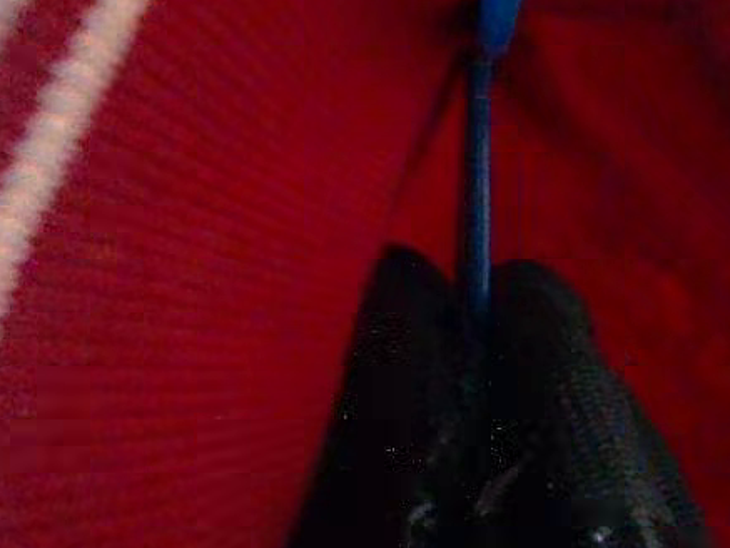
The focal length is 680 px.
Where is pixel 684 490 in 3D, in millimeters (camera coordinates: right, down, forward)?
(27, 18, 56)

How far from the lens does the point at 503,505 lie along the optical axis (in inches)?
2.30

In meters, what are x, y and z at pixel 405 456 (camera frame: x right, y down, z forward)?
(0.004, 0.015, 0.058)

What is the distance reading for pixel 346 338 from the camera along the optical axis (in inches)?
2.71

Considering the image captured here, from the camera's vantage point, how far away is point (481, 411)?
0.065m

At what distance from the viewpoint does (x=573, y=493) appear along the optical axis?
0.054m

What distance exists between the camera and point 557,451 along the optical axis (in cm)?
5.7

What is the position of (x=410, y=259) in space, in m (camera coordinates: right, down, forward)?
(0.006, -0.002, 0.080)

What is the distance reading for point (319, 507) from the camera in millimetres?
58

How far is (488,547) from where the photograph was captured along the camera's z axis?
0.191 feet

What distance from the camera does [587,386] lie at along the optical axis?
0.202 feet

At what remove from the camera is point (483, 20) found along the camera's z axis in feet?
0.298
